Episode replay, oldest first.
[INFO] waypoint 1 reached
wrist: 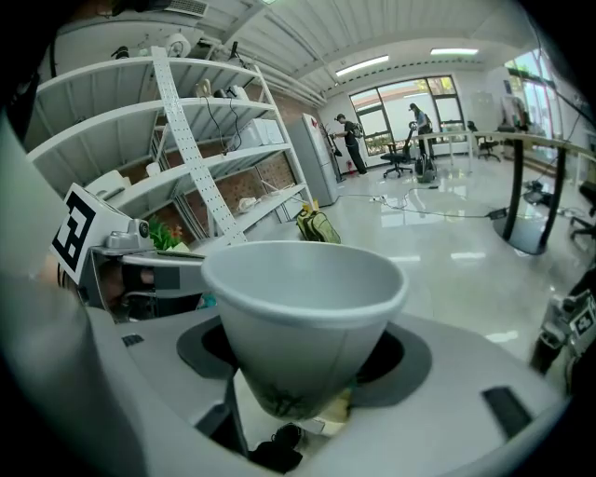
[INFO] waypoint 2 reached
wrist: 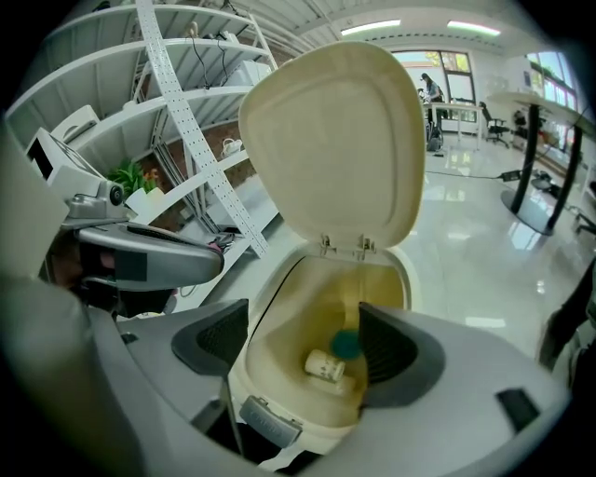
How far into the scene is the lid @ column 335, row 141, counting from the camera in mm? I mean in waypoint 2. 124mm
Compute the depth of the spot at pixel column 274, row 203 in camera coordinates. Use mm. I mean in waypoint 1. 1031mm
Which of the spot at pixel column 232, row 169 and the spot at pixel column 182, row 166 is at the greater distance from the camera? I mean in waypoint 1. the spot at pixel column 232, row 169
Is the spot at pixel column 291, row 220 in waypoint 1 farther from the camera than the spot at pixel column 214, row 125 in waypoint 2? yes
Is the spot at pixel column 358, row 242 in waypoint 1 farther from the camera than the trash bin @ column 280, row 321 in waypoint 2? yes
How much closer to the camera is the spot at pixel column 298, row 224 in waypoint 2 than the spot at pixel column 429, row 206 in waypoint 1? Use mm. 959mm
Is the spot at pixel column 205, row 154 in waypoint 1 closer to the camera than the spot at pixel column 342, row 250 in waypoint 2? no
